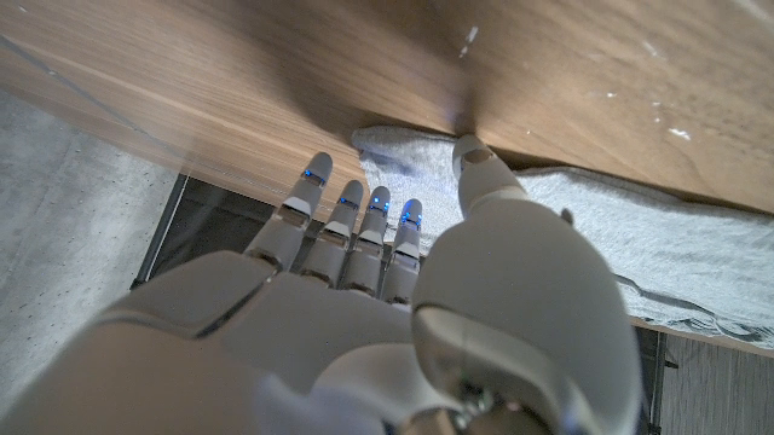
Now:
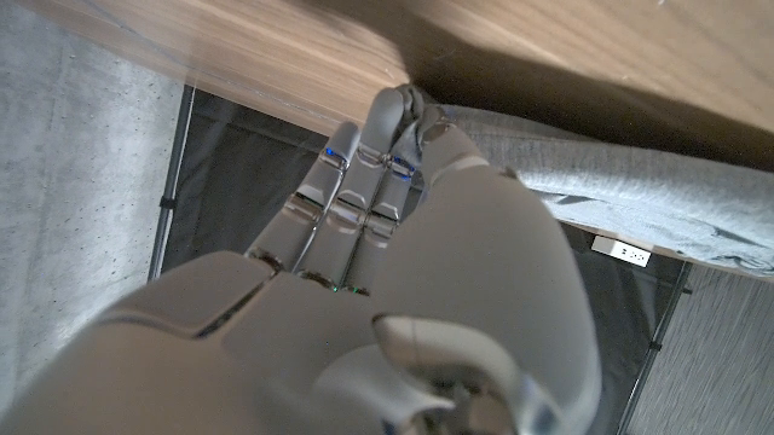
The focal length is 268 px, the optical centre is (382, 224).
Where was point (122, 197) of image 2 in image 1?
[91, 280]
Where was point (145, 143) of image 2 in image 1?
[128, 226]
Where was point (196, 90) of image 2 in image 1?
[189, 178]
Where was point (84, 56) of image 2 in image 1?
[88, 150]
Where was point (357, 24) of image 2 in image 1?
[331, 133]
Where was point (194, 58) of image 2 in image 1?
[192, 152]
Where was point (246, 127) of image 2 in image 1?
[233, 211]
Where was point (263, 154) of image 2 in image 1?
[246, 235]
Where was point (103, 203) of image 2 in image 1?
[68, 287]
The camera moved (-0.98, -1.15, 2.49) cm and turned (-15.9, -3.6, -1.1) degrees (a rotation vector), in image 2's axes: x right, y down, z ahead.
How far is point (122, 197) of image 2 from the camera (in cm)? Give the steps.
Match in image 1: (91, 280)
Lens distortion: small
Corrected for the turn = (91, 280) rotated by (15.9, 3.6, 1.1) degrees = (129, 199)
Shift in x = 129 - 122 = 7 px, too small to triangulate
Depth by eye ≈ 66.0 cm
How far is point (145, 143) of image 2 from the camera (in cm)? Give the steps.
Match in image 1: (128, 226)
Lens distortion: small
Corrected for the turn = (128, 226) rotated by (15.9, 3.6, 1.1) degrees = (150, 147)
Shift in x = 150 - 145 = 5 px, too small to triangulate
Depth by eye ≈ 67.8 cm
